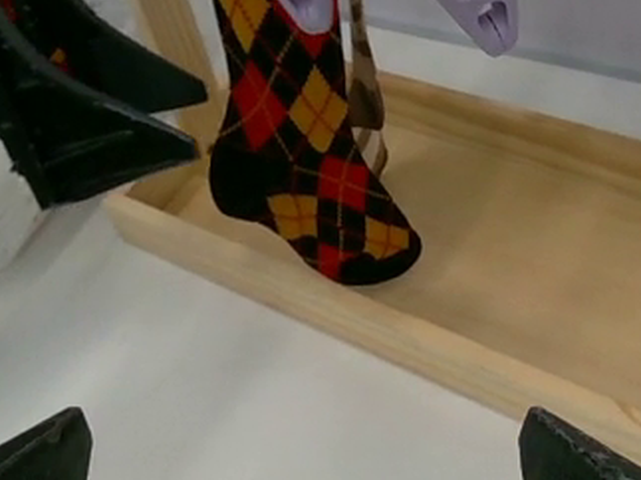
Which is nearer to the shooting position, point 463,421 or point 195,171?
point 463,421

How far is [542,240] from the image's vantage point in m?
0.612

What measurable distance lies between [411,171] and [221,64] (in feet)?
0.908

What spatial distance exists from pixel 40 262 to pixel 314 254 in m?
0.296

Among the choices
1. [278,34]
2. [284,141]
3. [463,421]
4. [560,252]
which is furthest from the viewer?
[560,252]

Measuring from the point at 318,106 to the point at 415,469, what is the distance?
0.808ft

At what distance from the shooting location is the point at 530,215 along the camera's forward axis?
2.070 ft

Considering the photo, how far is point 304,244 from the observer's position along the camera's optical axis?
1.775ft

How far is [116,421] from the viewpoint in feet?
1.902

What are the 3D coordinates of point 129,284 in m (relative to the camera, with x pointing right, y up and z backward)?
(-0.164, -0.039, -0.668)

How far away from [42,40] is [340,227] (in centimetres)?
21.4

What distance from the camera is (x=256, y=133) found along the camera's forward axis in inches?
18.51

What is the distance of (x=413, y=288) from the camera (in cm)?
60.5

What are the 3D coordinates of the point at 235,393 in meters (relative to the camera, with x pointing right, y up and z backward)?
(-0.064, -0.116, -0.578)

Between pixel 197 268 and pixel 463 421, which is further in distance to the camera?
pixel 197 268

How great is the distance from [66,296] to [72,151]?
0.997 ft

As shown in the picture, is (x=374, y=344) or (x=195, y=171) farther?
(x=195, y=171)

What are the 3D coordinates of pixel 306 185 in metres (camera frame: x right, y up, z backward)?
(-0.009, 0.034, -0.500)

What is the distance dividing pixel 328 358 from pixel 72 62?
27.0 centimetres

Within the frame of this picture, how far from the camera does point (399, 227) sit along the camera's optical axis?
545 millimetres

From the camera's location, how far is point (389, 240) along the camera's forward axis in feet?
1.795

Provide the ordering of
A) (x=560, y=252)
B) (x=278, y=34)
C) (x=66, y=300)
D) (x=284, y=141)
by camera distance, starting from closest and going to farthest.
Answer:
(x=278, y=34)
(x=284, y=141)
(x=560, y=252)
(x=66, y=300)

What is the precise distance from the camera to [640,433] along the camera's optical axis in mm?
450
